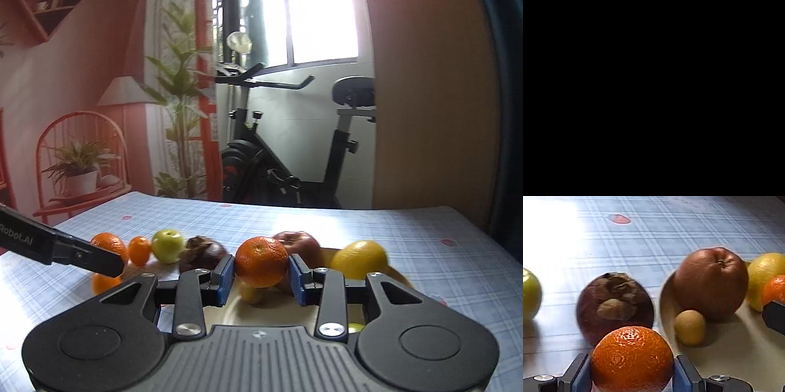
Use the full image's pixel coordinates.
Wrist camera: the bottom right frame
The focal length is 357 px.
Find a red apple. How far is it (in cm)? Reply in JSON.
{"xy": [712, 283], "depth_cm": 28.3}
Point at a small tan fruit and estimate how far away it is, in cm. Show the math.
Pixel: (690, 328)
Endpoints: (690, 309), (690, 346)
Span in the image = 346 - 309 = 37 px
True span ≈ 2.9 cm
Depth = focal length × true span / span in the image = 357 × 2.9 / 37 = 28.0 cm
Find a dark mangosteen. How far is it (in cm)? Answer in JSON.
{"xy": [615, 307], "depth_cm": 23.7}
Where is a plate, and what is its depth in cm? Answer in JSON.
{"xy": [752, 361], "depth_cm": 28.5}
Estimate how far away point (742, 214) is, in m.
0.538
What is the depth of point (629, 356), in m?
0.136
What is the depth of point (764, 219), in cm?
54.2
